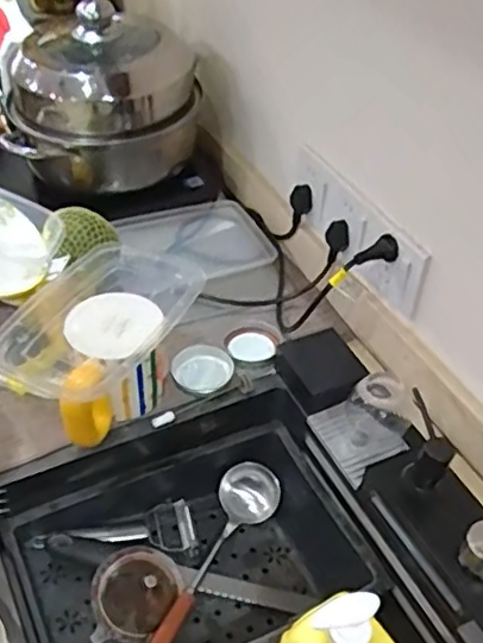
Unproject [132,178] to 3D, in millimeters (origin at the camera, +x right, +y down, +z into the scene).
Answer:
(-141, -181, 926)

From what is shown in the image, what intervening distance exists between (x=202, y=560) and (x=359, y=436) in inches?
8.35

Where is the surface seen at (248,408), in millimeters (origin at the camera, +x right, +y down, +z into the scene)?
(7, 97, 767)

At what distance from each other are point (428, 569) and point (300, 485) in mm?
180

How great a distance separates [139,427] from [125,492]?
0.253 feet

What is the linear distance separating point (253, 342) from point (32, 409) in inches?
9.96

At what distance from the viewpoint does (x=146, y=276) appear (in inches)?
29.58

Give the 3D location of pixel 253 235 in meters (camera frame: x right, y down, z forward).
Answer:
(0.016, -0.116, 0.990)

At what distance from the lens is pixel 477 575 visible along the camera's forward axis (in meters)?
0.579

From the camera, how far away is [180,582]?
0.673m

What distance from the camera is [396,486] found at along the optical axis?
2.103 ft

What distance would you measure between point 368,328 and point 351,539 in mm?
241

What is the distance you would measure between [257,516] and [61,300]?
322 mm

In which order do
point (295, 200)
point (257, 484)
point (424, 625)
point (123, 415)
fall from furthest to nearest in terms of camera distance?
point (295, 200) → point (257, 484) → point (123, 415) → point (424, 625)

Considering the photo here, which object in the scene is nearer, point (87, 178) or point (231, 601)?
point (231, 601)

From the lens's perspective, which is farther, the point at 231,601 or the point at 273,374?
the point at 273,374

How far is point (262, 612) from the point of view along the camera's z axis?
68.3 centimetres

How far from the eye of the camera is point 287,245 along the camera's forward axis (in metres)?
0.908

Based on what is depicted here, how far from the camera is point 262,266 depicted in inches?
35.24

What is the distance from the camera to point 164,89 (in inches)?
35.54

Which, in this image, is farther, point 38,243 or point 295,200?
point 295,200

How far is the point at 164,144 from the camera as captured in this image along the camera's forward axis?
2.980 ft

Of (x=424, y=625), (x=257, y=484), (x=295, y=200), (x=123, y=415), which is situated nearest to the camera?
(x=424, y=625)
